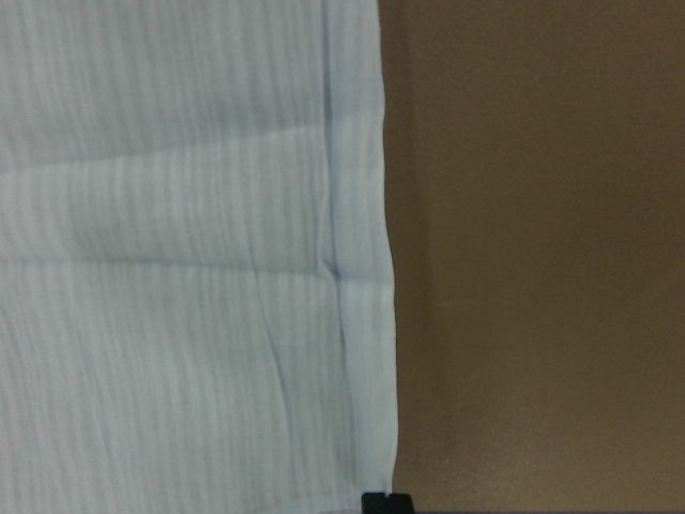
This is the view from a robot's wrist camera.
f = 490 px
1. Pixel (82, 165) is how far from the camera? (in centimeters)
15.9cm
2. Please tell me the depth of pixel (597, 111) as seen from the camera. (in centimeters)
15.0cm
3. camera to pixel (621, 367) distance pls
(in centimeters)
16.7cm
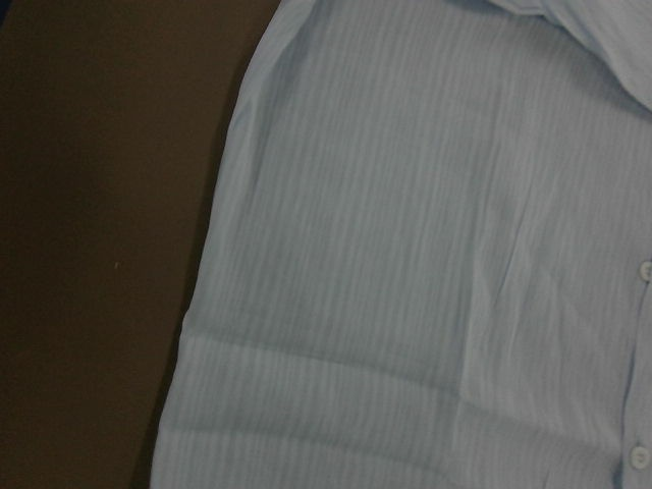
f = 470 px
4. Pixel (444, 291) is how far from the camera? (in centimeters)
25.7cm
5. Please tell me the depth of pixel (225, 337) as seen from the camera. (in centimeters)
23.1cm
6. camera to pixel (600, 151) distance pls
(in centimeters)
28.8cm
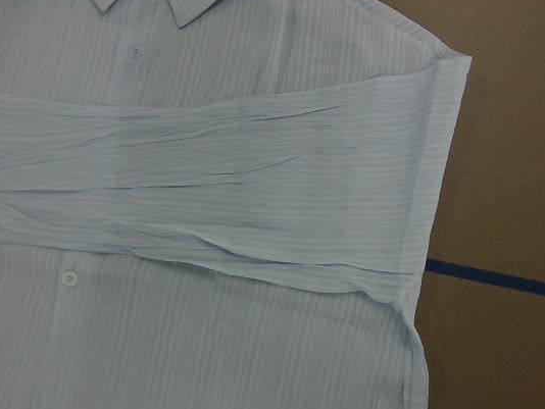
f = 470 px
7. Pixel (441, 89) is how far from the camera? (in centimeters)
36.0cm
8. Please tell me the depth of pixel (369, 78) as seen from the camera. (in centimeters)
38.0cm
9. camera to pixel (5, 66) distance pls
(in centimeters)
40.0cm
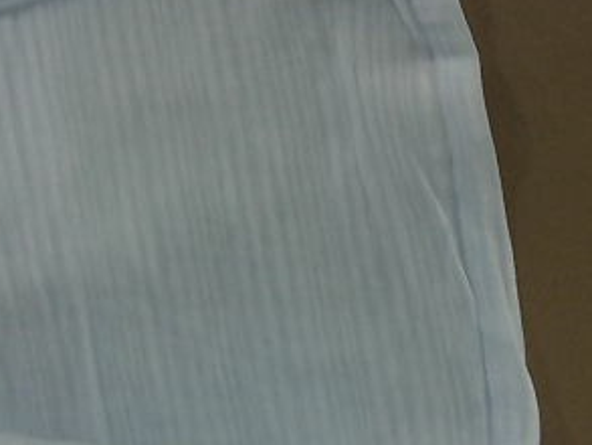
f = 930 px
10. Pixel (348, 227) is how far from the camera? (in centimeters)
27.1cm
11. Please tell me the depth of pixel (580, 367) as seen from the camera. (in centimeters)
27.0cm
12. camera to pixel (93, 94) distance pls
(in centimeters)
28.9cm
